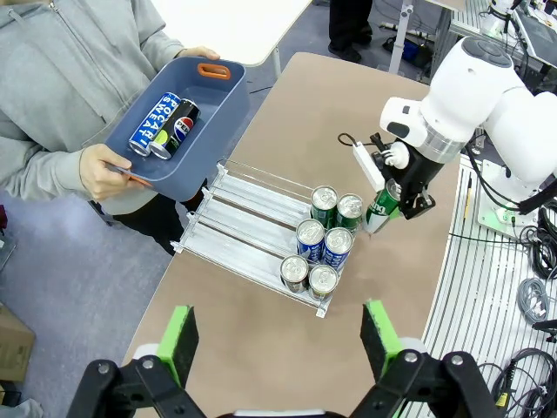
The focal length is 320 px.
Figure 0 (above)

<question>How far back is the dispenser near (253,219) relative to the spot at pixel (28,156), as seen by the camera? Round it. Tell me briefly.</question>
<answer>26 cm behind.</answer>
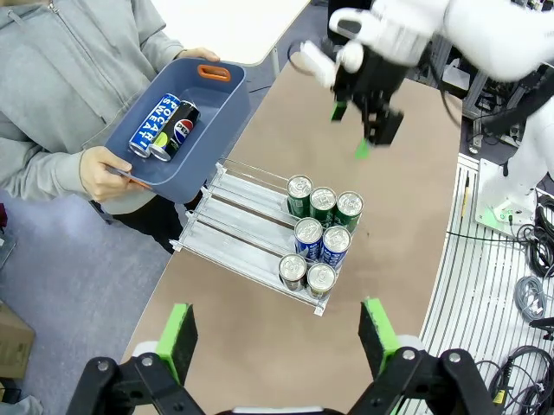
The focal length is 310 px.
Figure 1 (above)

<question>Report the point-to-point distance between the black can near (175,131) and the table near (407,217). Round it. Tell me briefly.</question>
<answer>Roughly 56 cm in a straight line.</answer>
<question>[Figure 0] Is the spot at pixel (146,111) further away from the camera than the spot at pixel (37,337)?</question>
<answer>no</answer>
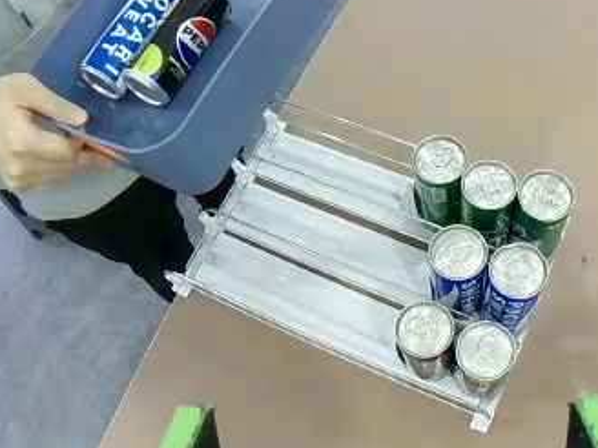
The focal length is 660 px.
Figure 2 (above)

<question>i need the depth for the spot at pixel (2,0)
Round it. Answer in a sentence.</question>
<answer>I'd estimate 56 cm.</answer>
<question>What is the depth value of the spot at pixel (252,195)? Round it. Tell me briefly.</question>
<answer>Around 78 cm.</answer>
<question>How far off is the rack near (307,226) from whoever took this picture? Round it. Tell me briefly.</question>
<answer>Roughly 74 cm.</answer>
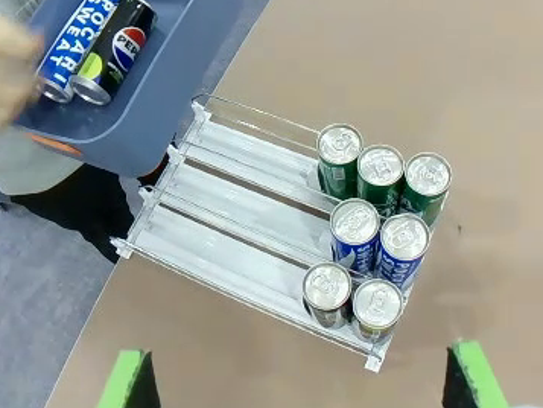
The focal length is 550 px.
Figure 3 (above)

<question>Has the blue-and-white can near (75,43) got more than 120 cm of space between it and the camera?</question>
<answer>no</answer>
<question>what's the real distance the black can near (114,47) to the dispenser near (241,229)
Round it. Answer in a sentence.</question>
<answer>My estimate is 29 cm.</answer>
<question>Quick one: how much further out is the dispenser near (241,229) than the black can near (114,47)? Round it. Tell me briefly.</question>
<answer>17 cm, approximately.</answer>
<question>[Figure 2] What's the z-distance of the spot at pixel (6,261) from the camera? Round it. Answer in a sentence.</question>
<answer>That's 191 cm.</answer>
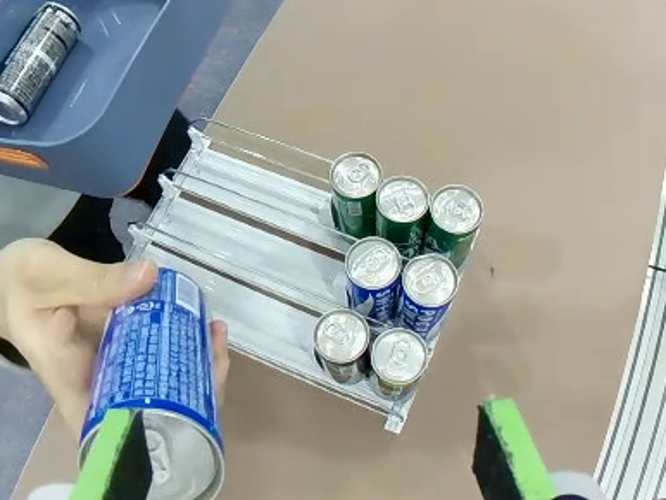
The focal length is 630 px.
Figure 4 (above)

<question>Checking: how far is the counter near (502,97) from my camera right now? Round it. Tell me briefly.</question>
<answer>Approximately 80 cm.</answer>
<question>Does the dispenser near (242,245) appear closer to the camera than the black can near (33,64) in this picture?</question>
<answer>no</answer>
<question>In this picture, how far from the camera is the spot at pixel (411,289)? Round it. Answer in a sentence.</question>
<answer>I'd estimate 56 cm.</answer>
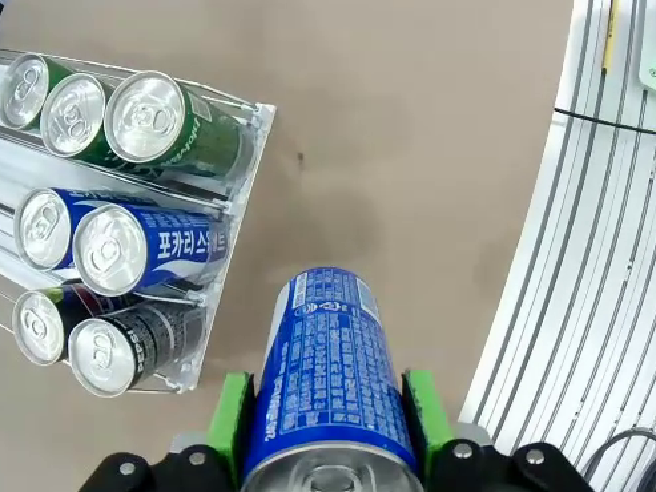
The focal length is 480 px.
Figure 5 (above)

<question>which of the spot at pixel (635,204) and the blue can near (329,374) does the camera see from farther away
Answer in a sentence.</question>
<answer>It's the spot at pixel (635,204).</answer>
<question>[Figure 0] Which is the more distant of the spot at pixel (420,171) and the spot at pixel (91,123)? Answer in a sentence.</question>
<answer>The farther one is the spot at pixel (91,123).</answer>
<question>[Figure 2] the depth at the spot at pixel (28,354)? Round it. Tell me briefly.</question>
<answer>176 cm from the camera.</answer>
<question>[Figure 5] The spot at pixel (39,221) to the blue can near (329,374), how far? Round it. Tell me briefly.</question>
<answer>About 23 cm, straight-line.</answer>
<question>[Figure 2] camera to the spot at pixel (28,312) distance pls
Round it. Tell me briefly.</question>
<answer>Estimated at 182 cm.</answer>
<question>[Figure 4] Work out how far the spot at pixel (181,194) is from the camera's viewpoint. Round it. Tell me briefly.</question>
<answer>76 cm, roughly.</answer>
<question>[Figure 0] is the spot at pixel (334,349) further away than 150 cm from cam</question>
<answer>no</answer>
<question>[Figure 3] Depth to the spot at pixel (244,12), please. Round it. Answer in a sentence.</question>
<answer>The spot at pixel (244,12) sits about 210 cm away.</answer>
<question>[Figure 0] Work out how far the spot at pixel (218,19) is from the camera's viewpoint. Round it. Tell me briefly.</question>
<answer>Around 115 cm.</answer>
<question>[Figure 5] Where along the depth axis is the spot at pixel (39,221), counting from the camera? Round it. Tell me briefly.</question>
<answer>26 cm from the camera.</answer>
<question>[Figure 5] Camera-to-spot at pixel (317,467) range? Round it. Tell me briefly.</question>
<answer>Roughly 11 cm.</answer>
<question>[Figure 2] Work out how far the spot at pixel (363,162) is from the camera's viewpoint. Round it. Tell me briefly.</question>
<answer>Somewhere near 76 cm.</answer>
